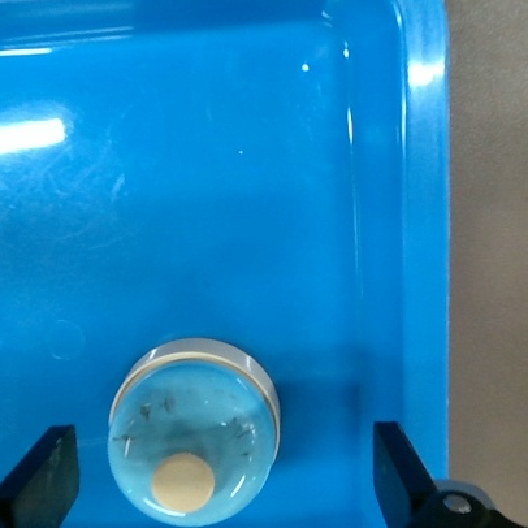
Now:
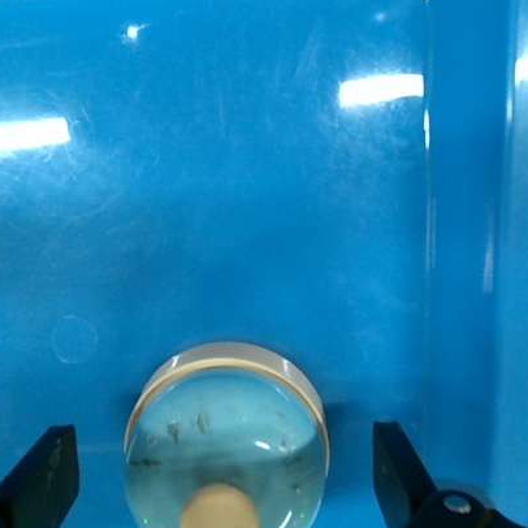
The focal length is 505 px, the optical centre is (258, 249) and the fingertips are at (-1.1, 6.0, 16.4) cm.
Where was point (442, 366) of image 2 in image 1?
[370, 349]
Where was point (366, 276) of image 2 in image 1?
[306, 274]
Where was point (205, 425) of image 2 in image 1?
[171, 407]
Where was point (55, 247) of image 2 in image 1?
[46, 263]
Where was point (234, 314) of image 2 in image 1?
[198, 313]
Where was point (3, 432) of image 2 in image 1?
[5, 429]
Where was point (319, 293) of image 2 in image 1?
[269, 291]
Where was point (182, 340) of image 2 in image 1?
[156, 337]
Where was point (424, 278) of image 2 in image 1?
[354, 271]
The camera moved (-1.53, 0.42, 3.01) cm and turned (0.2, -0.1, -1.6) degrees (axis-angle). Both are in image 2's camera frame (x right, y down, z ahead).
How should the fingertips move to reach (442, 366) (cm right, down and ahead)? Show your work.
Match in image 1: (370, 349)
Lens distortion: small
Without the rotation = (370, 349) rotated by (-0.2, 0.1, 1.6) degrees = (368, 354)
Shift in x = 368 - 442 = -74 px
Pixels from centre = 368 - 258 = 110 px
Depth = (focal length * move right - pixels from centre * move ahead) / shift = (505 * (-1.53) - 110 * 3.01) / (-74) = (-772.65 - 331.1) / (-74) = -1103.75 / (-74) = 14.9 cm
Right of the camera = (x - centre x) * depth / focal length = (442 - 258) * 14.9 / 505 = 5.4 cm
Down from the camera = (y - centre y) * depth / focal length = (366 - 249) * 14.9 / 505 = 3.5 cm
Offset = (right, down, depth) - fingertips = (5.4, 3.5, 14.9) - (-1.1, 6.0, 16.4) = (6.5, -2.5, -1.5) cm
Would the fingertips close on that exact spot? no
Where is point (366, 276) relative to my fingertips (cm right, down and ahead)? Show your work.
Match in image 1: (306, 274)
Lens distortion: small
Without the rotation = (306, 274) rotated by (-0.2, 0.1, 1.6) degrees = (306, 277)
Shift in x = 306 - 366 = -60 px
Pixels from centre = 306 - 258 = 48 px
Depth = (focal length * move right - pixels from centre * move ahead) / shift = (505 * (-1.53) - 48 * 3.01) / (-60) = (-772.65 - 144.48) / (-60) = -917.13 / (-60) = 15.3 cm
Right of the camera = (x - centre x) * depth / focal length = (366 - 258) * 15.3 / 505 = 3.3 cm
Down from the camera = (y - centre y) * depth / focal length = (276 - 249) * 15.3 / 505 = 0.8 cm
Offset = (right, down, depth) - fingertips = (3.3, 0.8, 15.3) - (-1.1, 6.0, 16.4) = (4.4, -5.2, -1.1) cm
Would the fingertips close on that exact spot? no
